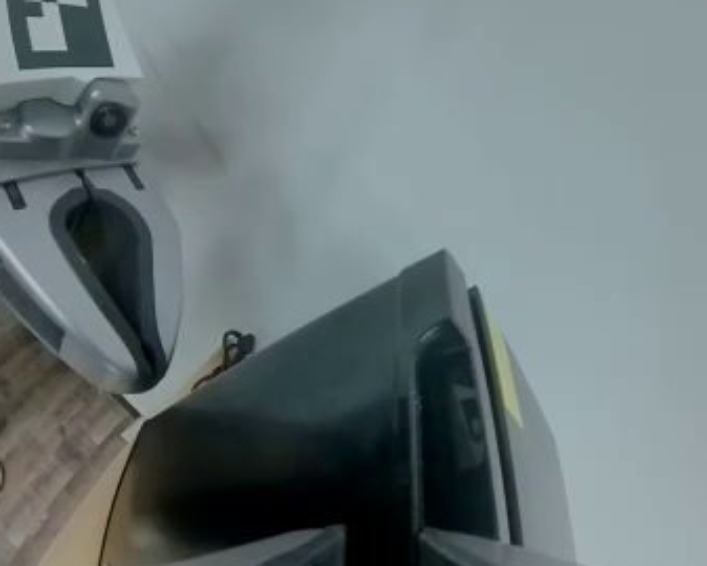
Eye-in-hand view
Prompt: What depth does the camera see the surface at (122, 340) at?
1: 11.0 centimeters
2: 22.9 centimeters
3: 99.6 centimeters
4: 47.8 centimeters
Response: 1

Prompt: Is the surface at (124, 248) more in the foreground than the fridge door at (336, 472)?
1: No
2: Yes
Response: 1

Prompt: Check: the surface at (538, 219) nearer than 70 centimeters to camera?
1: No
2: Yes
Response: 2

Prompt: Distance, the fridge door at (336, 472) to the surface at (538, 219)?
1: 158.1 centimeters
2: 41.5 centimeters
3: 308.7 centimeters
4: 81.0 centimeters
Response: 2

